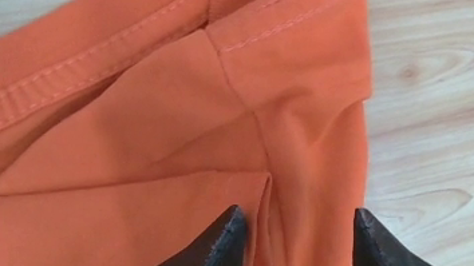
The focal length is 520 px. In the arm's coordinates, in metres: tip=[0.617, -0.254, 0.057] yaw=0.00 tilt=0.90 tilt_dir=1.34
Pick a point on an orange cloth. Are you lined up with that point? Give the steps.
Orange cloth: pixel (198, 86)
Going straight down, the gripper lands at: (282, 220)
Offset right in the picture ≈ -0.027 m
Offset up in the picture ≈ 0.041 m
Picture right, in the arm's axes = (cos(yaw), sin(yaw)) = (cos(0.00), sin(0.00)) = (1.000, 0.000)
Picture up, in the arm's axes = (-sin(yaw), cos(yaw)) = (0.000, 1.000)
Move = offset right · picture right + offset up · picture up = -0.027 · (1.000, 0.000) + 0.041 · (0.000, 1.000) = (-0.027, 0.041) m
Target = tip + move = (0.617, -0.254) + (-0.027, 0.041) = (0.590, -0.213) m
Distance to move = √((-0.027)² + 0.041²) = 0.049 m
Lined up (within 0.02 m)? 0.049 ≥ 0.02, so no
